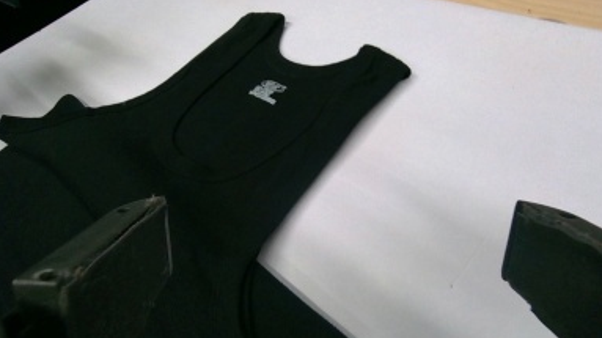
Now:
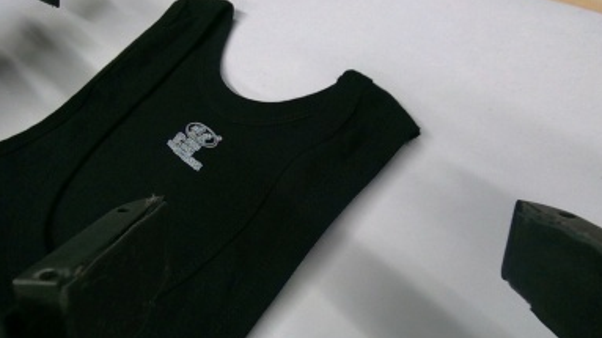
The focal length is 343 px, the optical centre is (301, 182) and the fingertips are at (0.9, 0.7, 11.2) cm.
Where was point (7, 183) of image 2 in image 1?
[140, 121]
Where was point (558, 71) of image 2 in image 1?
[489, 41]
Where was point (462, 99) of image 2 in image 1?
[435, 57]
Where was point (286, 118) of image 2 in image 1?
[327, 74]
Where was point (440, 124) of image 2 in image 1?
[423, 70]
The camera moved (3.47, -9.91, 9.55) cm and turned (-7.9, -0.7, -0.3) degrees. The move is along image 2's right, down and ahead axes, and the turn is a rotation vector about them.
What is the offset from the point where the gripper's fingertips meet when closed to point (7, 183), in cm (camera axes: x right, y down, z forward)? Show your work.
In image 1: (140, 121)
Lens distortion: small
Without the rotation = (140, 121) rotated by (7.9, 0.7, 0.3) degrees = (140, 70)
Parallax in x = 140 - 7 = 133 px
Pixels from centre = 140 - 301 = -161 px
Depth = (focal length × move right - pixels from centre × move ahead) / parallax = (343 × 3.47 - (-161) × 9.55) / 133 = (1190.21 - (-1537.55)) / 133 = 2727.76 / 133 = 20.5 cm
Right of the camera ≈ -17.8 cm
Down from the camera ≈ 0.1 cm
Offset = (right, down, depth) - fingertips = (-17.8, 0.1, 20.5) - (0.9, 0.7, 11.2) = (-18.7, -0.6, 9.3) cm
Between the fingers? no
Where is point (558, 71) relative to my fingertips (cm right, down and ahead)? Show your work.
In image 1: (489, 41)
Lens distortion: small
Without the rotation = (489, 41) rotated by (7.9, 0.7, 0.3) degrees = (509, -18)
Parallax in y = -18 - 71 = -89 px
Pixels from centre = -18 - 182 = -200 px
Depth = (focal length × move down - pixels from centre × move ahead) / parallax = (343 × (-9.91) - (-200) × 9.55) / (-89) = (-3399.13 - (-1910)) / (-89) = -1489.13 / (-89) = 16.7 cm
Right of the camera ≈ 12.7 cm
Down from the camera ≈ -5.5 cm
Offset = (right, down, depth) - fingertips = (12.7, -5.5, 16.7) - (0.9, 0.7, 11.2) = (11.8, -6.2, 5.5) cm
Between the fingers? no
